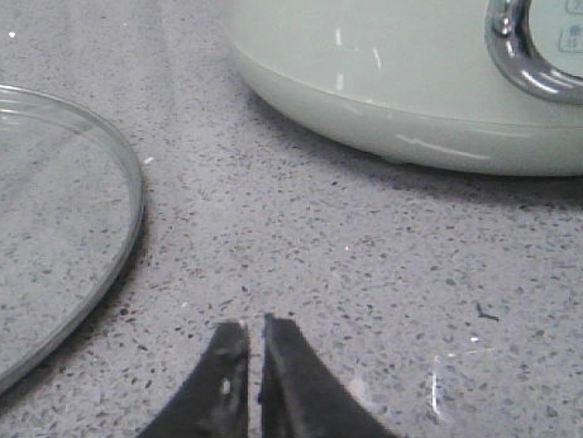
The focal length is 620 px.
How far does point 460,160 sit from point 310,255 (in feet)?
0.221

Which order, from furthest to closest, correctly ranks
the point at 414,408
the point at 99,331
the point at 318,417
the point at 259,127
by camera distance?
1. the point at 259,127
2. the point at 99,331
3. the point at 414,408
4. the point at 318,417

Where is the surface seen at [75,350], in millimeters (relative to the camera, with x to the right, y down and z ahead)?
(-64, 39, 181)

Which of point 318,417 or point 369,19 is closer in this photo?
point 318,417

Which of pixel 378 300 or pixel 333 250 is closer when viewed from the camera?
pixel 378 300

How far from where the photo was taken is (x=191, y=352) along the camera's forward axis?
18.2cm

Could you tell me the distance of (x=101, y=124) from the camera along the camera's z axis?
0.299 metres

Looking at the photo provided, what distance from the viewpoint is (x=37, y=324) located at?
0.621 ft

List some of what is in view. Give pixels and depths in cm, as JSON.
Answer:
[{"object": "pot", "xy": [404, 53], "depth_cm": 21.6}]

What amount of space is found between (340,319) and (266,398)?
0.094 metres

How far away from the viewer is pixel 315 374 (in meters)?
0.091

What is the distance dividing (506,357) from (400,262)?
0.158 ft

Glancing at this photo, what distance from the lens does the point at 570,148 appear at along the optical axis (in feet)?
0.735

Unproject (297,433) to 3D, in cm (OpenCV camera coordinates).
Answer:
(0.1, 2.5, 7.4)

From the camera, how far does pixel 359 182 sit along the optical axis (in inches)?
10.26

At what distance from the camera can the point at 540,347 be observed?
18.7 centimetres

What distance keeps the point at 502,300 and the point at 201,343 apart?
96 millimetres

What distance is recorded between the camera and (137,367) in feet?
0.579
